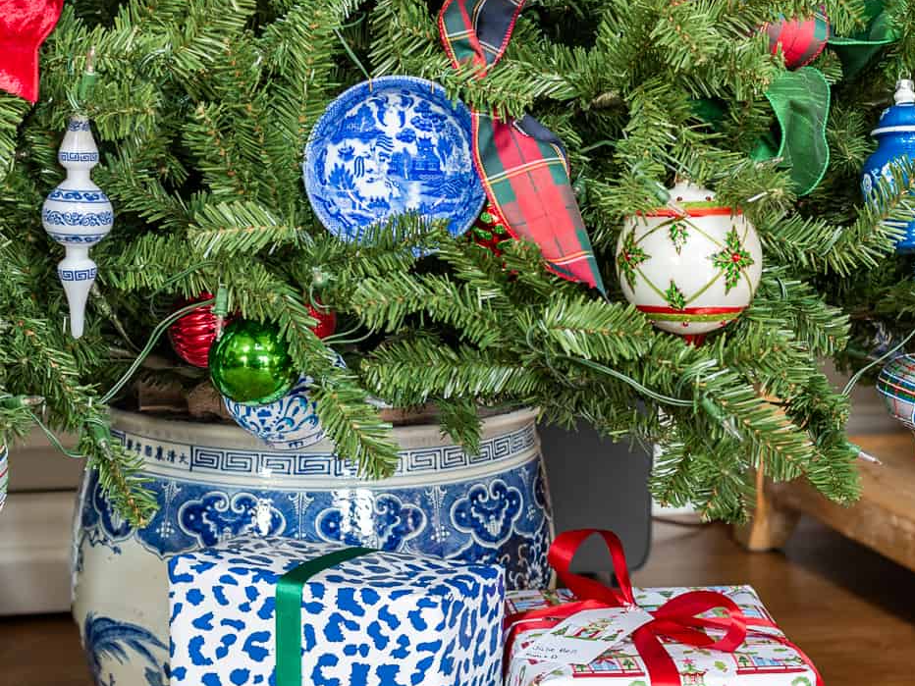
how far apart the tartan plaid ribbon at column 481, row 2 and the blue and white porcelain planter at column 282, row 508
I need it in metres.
approximately 0.47 m
